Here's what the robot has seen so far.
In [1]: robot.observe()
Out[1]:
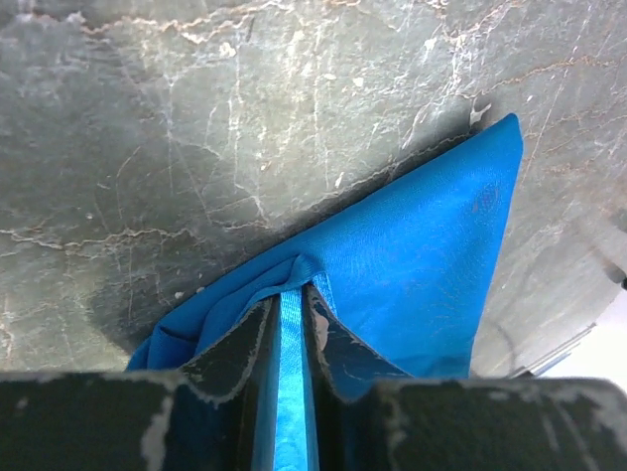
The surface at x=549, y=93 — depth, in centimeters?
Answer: 18.3
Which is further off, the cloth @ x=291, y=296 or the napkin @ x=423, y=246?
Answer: napkin
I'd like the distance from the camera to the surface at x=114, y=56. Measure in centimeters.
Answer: 8.0
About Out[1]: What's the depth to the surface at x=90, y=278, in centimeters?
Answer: 10.6
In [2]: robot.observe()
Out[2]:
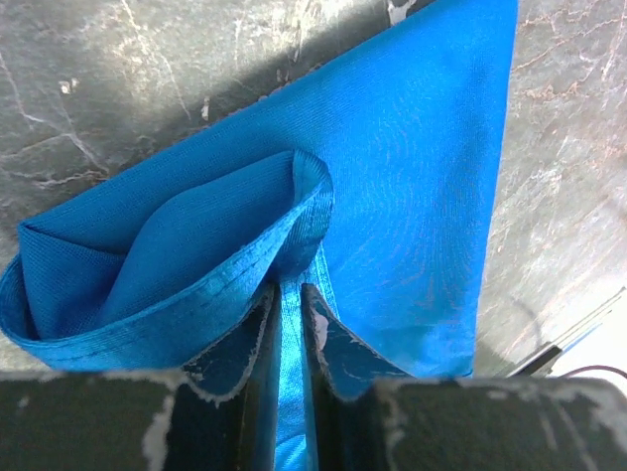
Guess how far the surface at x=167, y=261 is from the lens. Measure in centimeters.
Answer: 10.3
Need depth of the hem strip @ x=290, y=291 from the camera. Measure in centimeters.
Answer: 14.1
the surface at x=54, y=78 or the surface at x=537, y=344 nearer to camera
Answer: surface at x=54, y=78
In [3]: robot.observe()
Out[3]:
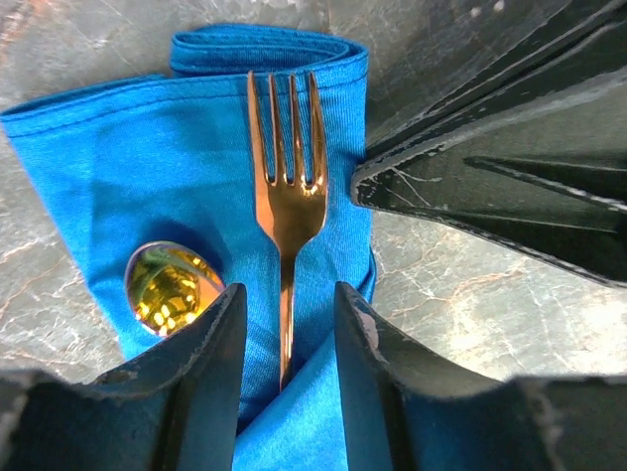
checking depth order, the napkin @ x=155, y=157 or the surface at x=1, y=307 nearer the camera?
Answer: napkin @ x=155, y=157
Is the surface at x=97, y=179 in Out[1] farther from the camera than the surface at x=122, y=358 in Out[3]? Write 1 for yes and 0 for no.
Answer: 0
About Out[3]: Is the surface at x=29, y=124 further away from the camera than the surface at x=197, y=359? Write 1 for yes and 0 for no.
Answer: 1
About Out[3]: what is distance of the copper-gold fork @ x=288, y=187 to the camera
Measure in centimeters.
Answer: 13.5
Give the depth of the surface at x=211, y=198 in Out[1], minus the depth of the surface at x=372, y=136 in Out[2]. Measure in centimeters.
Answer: -2.0
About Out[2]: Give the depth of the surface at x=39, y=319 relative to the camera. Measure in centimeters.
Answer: 9.4
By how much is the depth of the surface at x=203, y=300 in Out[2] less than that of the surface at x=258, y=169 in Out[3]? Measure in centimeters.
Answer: 2.8
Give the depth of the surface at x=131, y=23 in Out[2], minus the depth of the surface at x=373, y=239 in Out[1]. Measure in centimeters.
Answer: -7.2
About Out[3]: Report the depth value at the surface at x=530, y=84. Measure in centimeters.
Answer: 9.6
